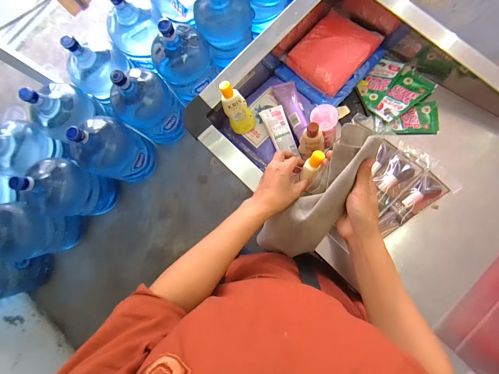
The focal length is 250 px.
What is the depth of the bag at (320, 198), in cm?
43.6
